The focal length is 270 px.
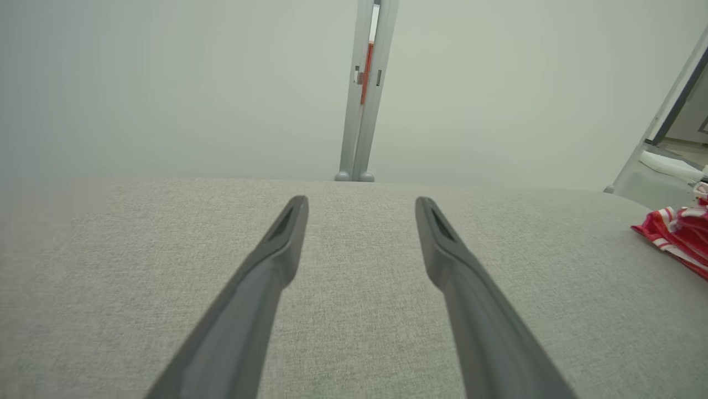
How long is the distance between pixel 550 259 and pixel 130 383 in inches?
14.93

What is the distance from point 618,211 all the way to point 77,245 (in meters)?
0.753

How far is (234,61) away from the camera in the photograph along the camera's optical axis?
0.548 meters

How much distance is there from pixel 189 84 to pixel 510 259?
2.114ft

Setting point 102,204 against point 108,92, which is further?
point 108,92

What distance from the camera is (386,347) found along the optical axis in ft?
0.612

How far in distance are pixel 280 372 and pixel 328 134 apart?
1.840 ft

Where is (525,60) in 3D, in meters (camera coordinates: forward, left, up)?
(0.667, -0.432, 0.330)

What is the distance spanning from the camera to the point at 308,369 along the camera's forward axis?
0.551 ft

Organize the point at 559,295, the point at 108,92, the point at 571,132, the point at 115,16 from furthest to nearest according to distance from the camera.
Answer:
the point at 571,132 → the point at 108,92 → the point at 115,16 → the point at 559,295

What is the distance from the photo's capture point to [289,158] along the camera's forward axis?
67.8 cm

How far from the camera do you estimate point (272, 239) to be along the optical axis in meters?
0.082

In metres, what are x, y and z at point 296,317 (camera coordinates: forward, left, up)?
(0.197, 0.042, -0.093)

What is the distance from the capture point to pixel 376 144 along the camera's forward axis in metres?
0.707

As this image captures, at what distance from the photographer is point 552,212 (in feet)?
1.324

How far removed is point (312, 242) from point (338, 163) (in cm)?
46.1

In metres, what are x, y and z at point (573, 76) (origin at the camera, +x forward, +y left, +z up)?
(0.716, -0.601, 0.314)

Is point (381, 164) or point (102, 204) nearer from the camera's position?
point (102, 204)

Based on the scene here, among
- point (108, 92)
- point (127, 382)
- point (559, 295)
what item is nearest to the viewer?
point (127, 382)

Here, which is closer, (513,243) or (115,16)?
(513,243)

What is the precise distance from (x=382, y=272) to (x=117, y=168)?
69.0 centimetres

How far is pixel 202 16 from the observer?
499 mm

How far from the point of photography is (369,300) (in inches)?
8.56
